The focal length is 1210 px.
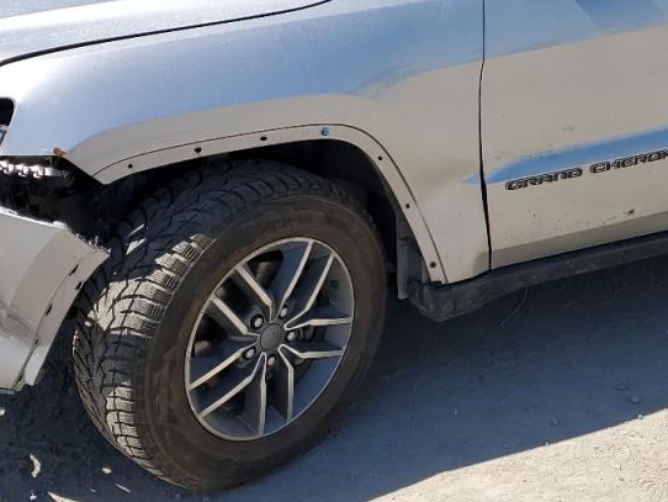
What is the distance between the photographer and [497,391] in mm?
3730

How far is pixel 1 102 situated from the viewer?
9.38 ft

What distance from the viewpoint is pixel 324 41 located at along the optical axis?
2976mm

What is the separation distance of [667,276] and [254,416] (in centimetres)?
181

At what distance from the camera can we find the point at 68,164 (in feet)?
9.28

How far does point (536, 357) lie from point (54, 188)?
1.70 metres

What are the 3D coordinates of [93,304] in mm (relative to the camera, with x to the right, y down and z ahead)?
(-568, 122, 3038)

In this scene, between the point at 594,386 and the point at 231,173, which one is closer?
the point at 231,173

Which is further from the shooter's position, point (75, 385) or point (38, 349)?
point (75, 385)

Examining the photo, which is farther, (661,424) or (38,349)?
(661,424)

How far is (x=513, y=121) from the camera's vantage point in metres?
3.20

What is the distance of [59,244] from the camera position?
2.86 metres

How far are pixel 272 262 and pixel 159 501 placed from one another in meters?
0.70

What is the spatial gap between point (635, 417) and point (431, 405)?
23.9 inches

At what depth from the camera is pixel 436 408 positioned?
3.66 m

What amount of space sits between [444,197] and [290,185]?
0.43m

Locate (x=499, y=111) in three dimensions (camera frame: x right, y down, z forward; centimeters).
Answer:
(44, -37, 317)

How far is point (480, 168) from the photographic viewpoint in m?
3.22

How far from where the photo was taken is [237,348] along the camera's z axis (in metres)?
3.20

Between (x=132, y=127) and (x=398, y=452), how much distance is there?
1231 millimetres

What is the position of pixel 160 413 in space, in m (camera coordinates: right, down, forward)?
(-0.41, 0.39, 3.09)
